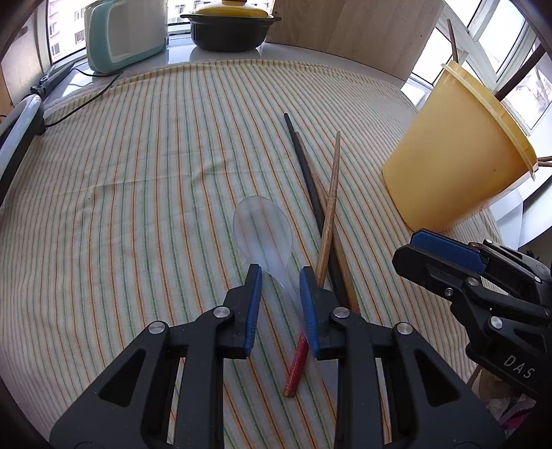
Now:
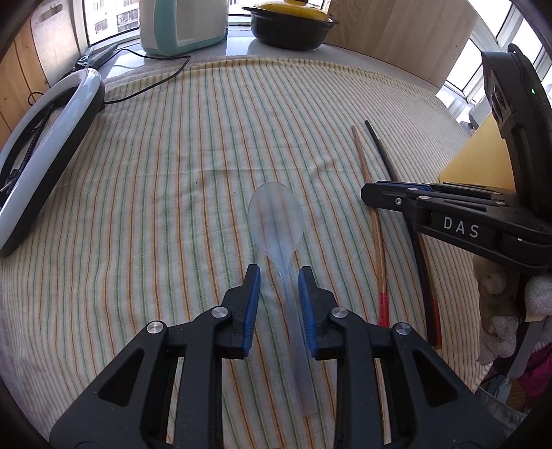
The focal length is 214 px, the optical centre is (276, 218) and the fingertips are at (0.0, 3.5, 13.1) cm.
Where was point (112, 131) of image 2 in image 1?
[46, 154]
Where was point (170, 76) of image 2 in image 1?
[96, 95]
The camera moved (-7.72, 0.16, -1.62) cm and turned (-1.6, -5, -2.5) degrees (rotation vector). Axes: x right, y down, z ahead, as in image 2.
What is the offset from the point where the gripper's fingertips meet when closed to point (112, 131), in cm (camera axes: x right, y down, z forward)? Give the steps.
Same point in image 1: (46, 154)
Lens distortion: too large to triangulate
Estimated depth ≈ 15.3 cm
Right of the camera ≈ -16.3 cm
Down from the camera ≈ -8.7 cm
Offset = (right, down, depth) - fingertips = (-16.3, -8.7, 15.3) - (0.0, 3.5, 13.1) = (-16.3, -12.2, 2.2) cm
Would closing now pinch that exact spot? no
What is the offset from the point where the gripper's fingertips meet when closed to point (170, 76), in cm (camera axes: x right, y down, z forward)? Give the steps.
Same point in image 1: (96, 95)
Lens distortion: too large to triangulate
Estimated depth ≈ 19.2 cm
Right of the camera ≈ -12.8 cm
Down from the camera ≈ -17.1 cm
Offset = (right, down, depth) - fingertips = (-12.8, -17.1, 19.2) - (0.0, 3.5, 13.1) = (-12.8, -20.6, 6.1) cm
Would closing now pinch that exact spot? no
